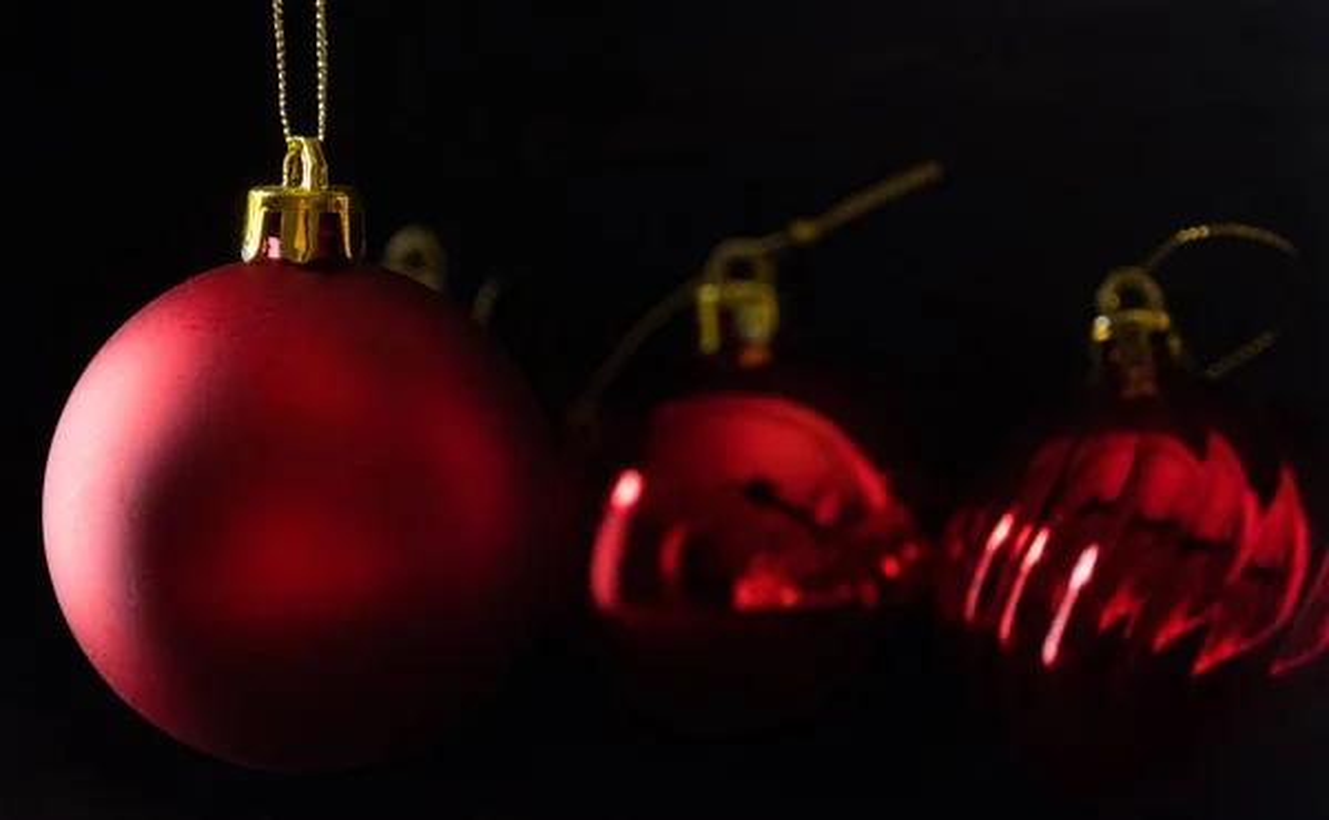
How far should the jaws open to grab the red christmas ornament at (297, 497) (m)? roughly 0.057 m
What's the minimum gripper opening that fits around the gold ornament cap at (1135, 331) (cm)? roughly 1.1 cm
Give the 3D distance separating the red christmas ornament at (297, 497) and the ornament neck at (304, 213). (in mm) roughly 40 mm
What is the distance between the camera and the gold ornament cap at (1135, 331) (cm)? roughly 29.6 cm
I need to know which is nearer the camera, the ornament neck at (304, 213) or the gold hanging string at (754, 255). the ornament neck
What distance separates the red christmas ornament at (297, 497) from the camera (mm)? roughly 245 mm
